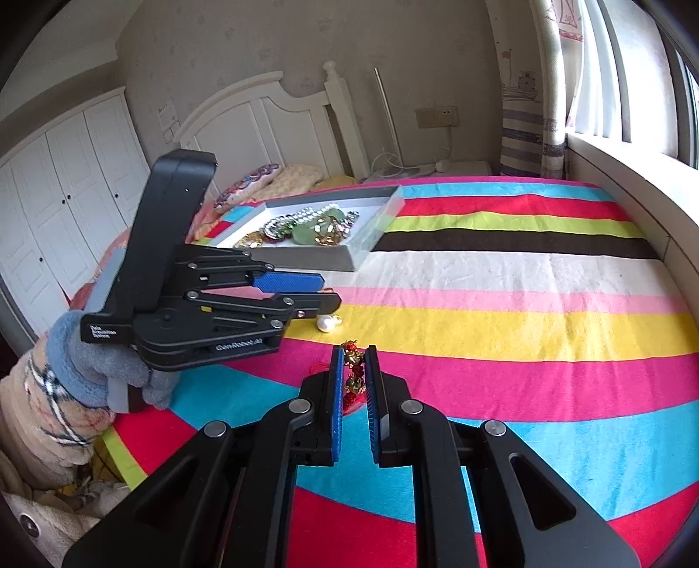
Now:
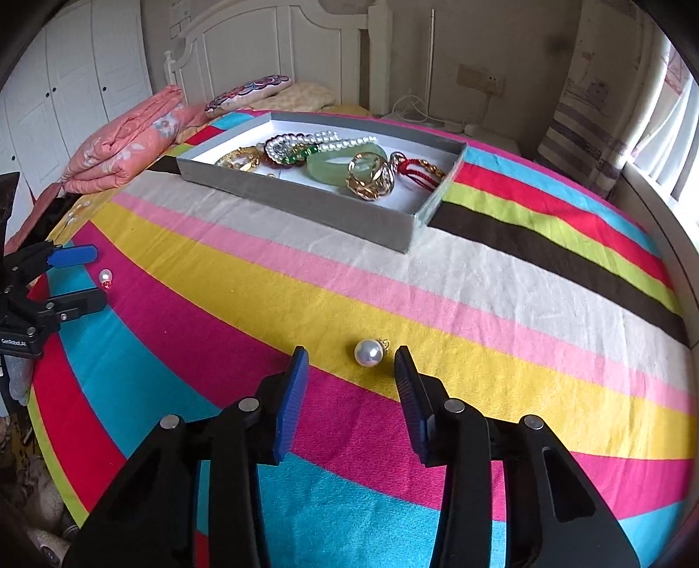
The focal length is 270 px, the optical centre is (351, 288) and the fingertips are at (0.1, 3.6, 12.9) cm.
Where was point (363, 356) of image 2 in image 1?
[323, 325]
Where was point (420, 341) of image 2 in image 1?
[360, 314]
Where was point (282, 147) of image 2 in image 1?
[275, 227]
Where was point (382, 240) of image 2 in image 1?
[338, 267]
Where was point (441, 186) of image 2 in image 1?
[373, 221]
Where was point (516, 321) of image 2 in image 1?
[431, 288]
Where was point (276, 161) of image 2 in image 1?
[272, 238]
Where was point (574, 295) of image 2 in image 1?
[490, 259]
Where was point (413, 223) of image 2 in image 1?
[350, 250]
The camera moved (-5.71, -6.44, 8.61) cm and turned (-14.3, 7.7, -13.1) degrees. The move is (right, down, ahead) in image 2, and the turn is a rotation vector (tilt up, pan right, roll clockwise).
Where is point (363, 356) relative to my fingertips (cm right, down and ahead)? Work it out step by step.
Same point in image 1: (323, 325)
Lens distortion: small
Without the rotation = (323, 325) rotated by (14.3, -7.7, 13.1) degrees = (286, 246)
Shift in y = 246 - 356 = -110 px
Pixels from centre = 246 - 288 = -42 px
Depth = (focal length * move down - pixels from centre * move ahead) / shift = (270 * (-6.44) - (-42) * 8.61) / (-110) = (-1738.8 - (-361.62)) / (-110) = -1377.18 / (-110) = 12.5 cm
Right of the camera = (x - centre x) * depth / focal length = (363 - 351) * 12.5 / 270 = 0.6 cm
Down from the camera = (y - centre y) * depth / focal length = (356 - 288) * 12.5 / 270 = 3.1 cm
From the fingertips = (right, down, depth) - fingertips = (0.6, 3.1, 12.5) - (0.1, 3.6, 12.9) = (0.5, -0.5, -0.4) cm
Would closing now pinch that exact spot? yes
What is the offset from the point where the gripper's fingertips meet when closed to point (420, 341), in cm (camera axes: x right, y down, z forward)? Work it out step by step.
Same point in image 1: (360, 314)
Lens distortion: small
Without the rotation = (360, 314) rotated by (14.3, -7.7, 13.1) degrees = (325, 244)
Shift in y = 244 - 341 = -97 px
Pixels from centre = 244 - 288 = -44 px
Depth = (focal length * move down - pixels from centre * move ahead) / shift = (270 * (-6.44) - (-44) * 8.61) / (-97) = (-1738.8 - (-378.84)) / (-97) = -1359.96 / (-97) = 14.0 cm
Right of the camera: about 3.7 cm
Down from the camera: about 2.9 cm
From the fingertips = (right, down, depth) - fingertips = (3.7, 2.9, 14.0) - (0.1, 3.6, 12.9) = (3.6, -0.7, 1.1) cm
Would closing now pinch that exact spot? maybe
